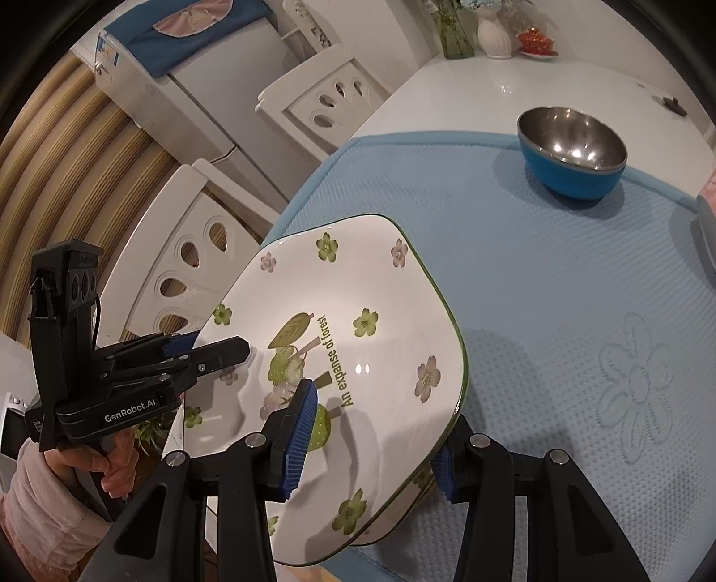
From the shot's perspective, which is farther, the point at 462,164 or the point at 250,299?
the point at 462,164

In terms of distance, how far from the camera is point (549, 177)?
0.178 meters

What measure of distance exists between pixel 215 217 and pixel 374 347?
38.0 centimetres

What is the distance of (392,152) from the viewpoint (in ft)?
1.022

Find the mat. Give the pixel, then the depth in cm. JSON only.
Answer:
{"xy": [560, 277], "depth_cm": 16.2}

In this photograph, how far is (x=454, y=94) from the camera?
0.359 meters

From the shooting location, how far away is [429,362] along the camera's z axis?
104 mm

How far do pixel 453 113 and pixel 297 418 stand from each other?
453mm

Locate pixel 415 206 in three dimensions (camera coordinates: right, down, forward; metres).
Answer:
(0.055, -0.107, 0.250)

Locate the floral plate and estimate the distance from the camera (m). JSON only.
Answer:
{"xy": [367, 322], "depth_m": 0.139}

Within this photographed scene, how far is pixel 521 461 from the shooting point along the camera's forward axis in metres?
0.066

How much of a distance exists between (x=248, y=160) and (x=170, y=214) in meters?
0.548

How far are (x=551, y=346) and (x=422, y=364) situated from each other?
0.110m

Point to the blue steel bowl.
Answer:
(573, 152)

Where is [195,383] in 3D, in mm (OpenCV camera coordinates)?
(-106, 44, 152)

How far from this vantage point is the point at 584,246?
0.534 ft

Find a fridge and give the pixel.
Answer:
(188, 85)

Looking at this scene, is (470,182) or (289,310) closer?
(289,310)

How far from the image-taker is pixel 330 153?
18.87 inches

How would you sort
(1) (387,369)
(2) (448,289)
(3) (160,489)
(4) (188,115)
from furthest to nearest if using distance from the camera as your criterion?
1. (4) (188,115)
2. (2) (448,289)
3. (1) (387,369)
4. (3) (160,489)

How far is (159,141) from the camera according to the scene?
69.1 cm
